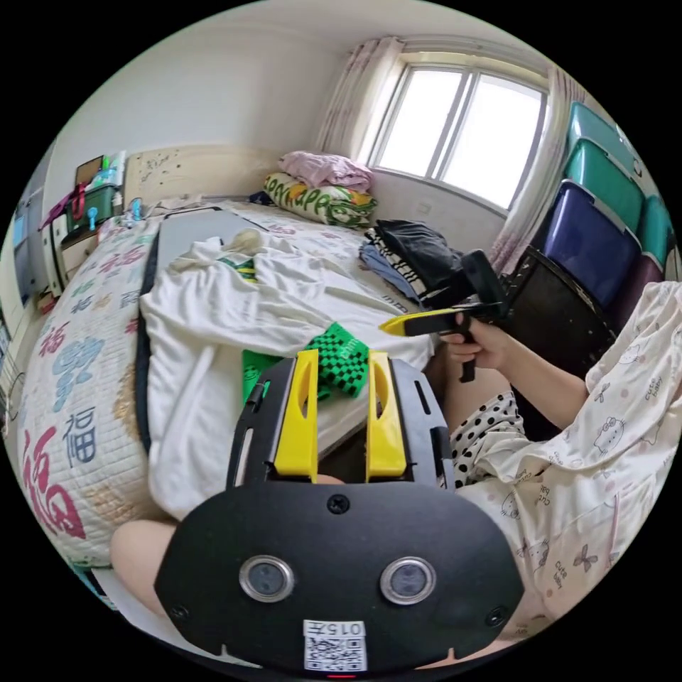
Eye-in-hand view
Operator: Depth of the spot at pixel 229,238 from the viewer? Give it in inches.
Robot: 34.5 in
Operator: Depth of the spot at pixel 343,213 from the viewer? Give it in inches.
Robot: 74.8 in
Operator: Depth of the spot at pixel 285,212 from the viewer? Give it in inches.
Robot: 77.6 in
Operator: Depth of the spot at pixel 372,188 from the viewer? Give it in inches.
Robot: 79.5 in
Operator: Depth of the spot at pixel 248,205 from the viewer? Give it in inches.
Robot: 76.7 in
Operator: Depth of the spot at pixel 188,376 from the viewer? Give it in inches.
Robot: 12.7 in
